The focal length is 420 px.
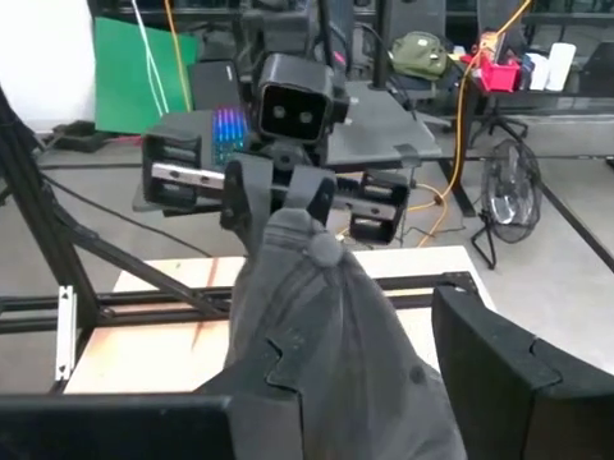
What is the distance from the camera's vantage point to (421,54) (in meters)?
3.044

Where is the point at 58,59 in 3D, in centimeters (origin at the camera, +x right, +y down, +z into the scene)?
(-188.4, -130.3, 335.9)

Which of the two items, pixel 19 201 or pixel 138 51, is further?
pixel 138 51

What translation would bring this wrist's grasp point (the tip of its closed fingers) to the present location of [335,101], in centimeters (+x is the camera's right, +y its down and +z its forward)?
(-0.3, -10.7, 17.7)

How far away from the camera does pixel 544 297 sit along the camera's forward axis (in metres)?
1.909

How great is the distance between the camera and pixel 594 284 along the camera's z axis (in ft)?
6.415

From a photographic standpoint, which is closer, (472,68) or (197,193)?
(197,193)

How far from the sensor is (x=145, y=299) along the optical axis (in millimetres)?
843

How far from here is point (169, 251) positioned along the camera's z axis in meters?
2.333

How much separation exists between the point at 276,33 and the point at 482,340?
11.78 inches

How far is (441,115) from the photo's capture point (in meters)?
3.433

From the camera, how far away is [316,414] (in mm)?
70

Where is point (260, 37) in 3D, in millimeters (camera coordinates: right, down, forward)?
(-34, -145, 317)

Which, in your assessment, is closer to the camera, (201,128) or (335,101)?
(335,101)

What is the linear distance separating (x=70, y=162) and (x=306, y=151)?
3427 millimetres

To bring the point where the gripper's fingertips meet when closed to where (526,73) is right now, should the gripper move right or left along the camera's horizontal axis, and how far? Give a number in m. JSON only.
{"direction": "right", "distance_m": 1.114}

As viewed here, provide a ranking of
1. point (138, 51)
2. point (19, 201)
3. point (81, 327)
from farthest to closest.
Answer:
point (138, 51)
point (81, 327)
point (19, 201)

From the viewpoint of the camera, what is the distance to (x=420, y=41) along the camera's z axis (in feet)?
9.999

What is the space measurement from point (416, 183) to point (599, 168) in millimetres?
1466

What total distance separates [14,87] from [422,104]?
3.174 metres

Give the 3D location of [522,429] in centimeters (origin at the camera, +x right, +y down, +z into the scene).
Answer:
(3.2, 3.0, 5.8)

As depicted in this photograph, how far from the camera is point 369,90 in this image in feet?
4.702

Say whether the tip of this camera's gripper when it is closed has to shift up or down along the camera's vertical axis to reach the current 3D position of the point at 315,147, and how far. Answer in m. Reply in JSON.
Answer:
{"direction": "up", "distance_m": 0.079}

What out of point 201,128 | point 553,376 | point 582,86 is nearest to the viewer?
point 553,376

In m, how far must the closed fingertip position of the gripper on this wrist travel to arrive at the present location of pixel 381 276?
0.785

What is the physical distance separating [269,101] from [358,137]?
2.903 ft

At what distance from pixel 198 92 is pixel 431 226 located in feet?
6.908
